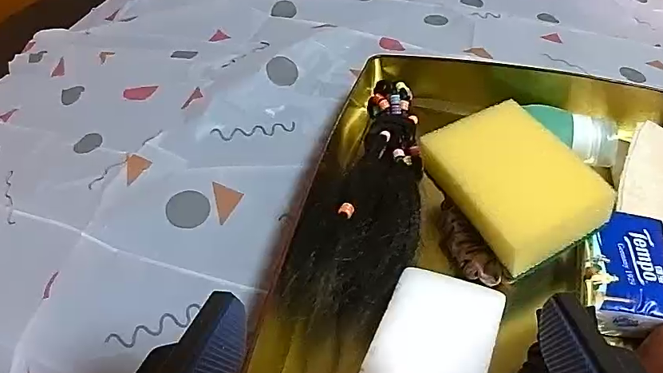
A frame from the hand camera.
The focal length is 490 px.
If this photo were rotated 90 degrees clockwise, would the yellow sponge end up above or below the black braided hairpiece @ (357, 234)? below
If an object sitting exactly at the photo's centre swapped places with the patterned cloth @ (131, 172), which way would the patterned cloth @ (131, 172) move, left or right? right
Which direction, right or left, would the yellow sponge need to go to end up on the other side of the white foam block @ (424, 371) as seen by the camera? left
